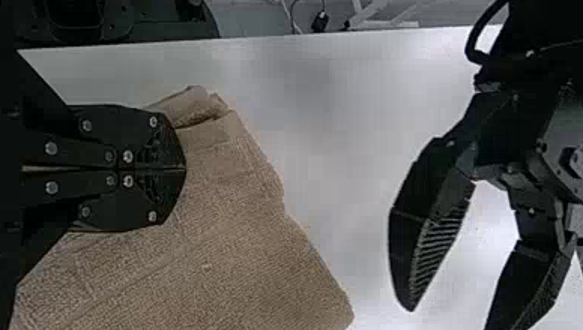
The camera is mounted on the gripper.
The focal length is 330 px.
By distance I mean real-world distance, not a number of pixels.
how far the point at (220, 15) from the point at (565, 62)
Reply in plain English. Measured in 3D, the distance from the point at (220, 15) to the point at (565, 62) is 45.9 inches.
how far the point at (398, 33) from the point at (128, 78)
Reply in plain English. Measured in 3D, the distance from the point at (398, 33) to the point at (128, 78) is 12.4 inches.
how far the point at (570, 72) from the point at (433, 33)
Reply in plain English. Measured in 3D, the distance from the point at (570, 72) to the point at (433, 33) is 10.8 inches.
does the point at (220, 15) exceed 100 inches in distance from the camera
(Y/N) N.
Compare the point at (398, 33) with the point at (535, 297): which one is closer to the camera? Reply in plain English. Of the point at (535, 297) and the point at (398, 33), the one nearer the lens is the point at (535, 297).
